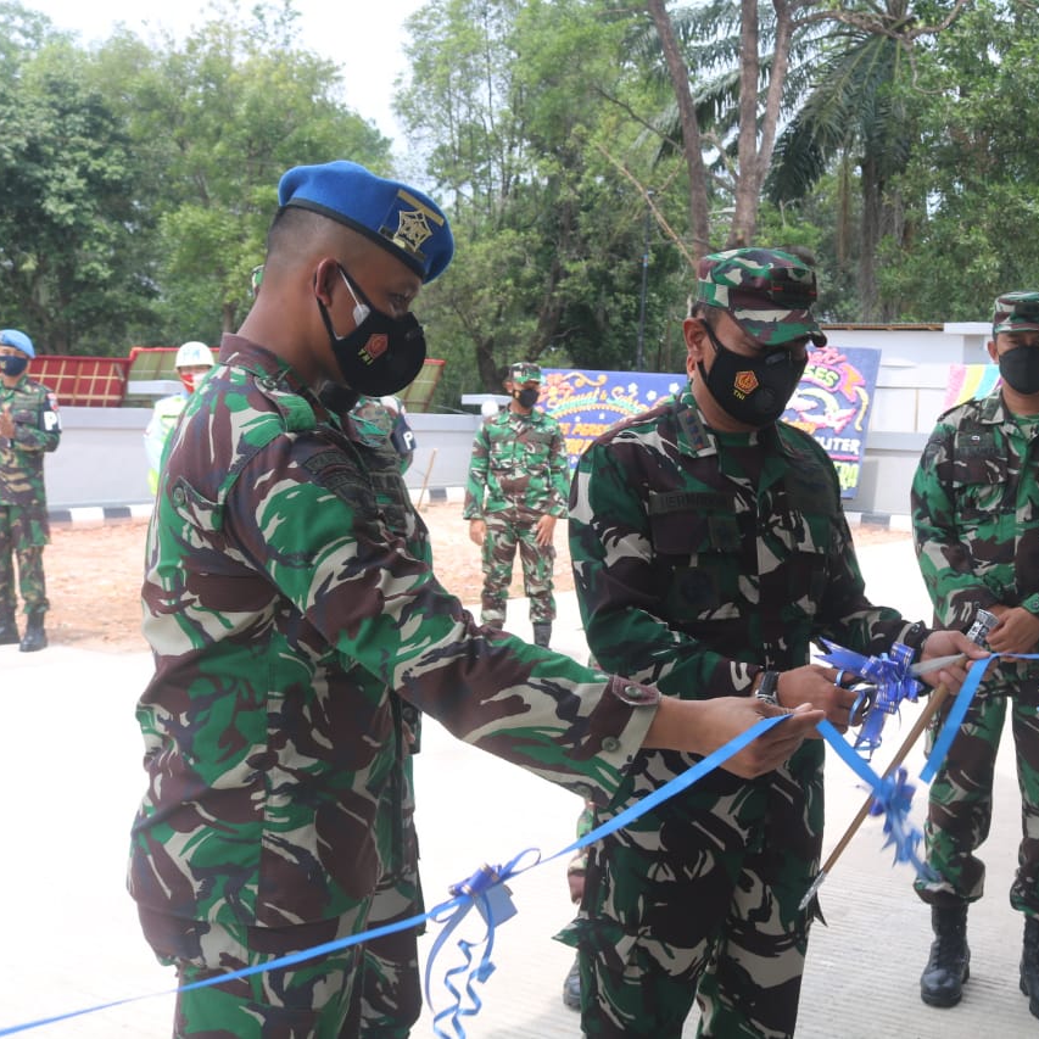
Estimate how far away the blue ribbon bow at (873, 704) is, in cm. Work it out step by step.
Opposite edges: (867, 655), (867, 759)
True size ~ 18.9 cm
Apparent size = 759 - 655 = 104 px
Focal length ~ 1320 px
Depth = focal length * true size / apparent size = 1320 * 18.9 / 104 = 239.9 cm
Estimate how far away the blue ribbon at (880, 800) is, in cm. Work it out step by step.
Opposite edges: (929, 713), (920, 875)
True size ~ 26.1 cm
Apparent size = sqrt((929 - 920)**2 + (875 - 713)**2) = 162 px
Depth = focal length * true size / apparent size = 1320 * 26.1 / 162 = 212.7 cm
